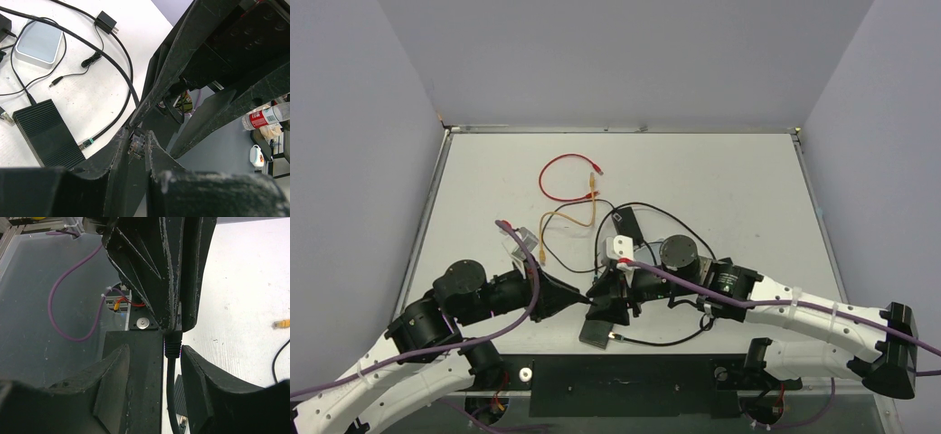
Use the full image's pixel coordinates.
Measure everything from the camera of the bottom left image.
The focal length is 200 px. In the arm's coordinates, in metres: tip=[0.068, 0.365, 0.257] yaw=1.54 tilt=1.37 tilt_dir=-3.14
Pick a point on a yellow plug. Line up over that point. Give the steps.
Yellow plug: pixel (285, 324)
Spot straight below the gripper: (176, 397)
Gap right in the image ≈ 0.226 m
Gap up in the image ≈ 0.136 m
Image right, in the arm's axes = (cos(yaw), sin(yaw)) = (cos(1.54), sin(1.54)) = (0.031, 1.000)
Image up, in the arm's axes = (-sin(yaw), cos(yaw)) = (-1.000, 0.031)
Move = gap right × image right + gap up × image up = 0.226 × (0.031, 1.000) + 0.136 × (-1.000, 0.031) = (-0.129, 0.230) m
Target = tip + move = (0.068, 0.365) + (-0.129, 0.230) = (-0.061, 0.595) m
Distance to move = √((-0.129)² + 0.230²) = 0.264 m
Lined up to begin with (within 0.02 m)? 0.264 ≥ 0.02, so no
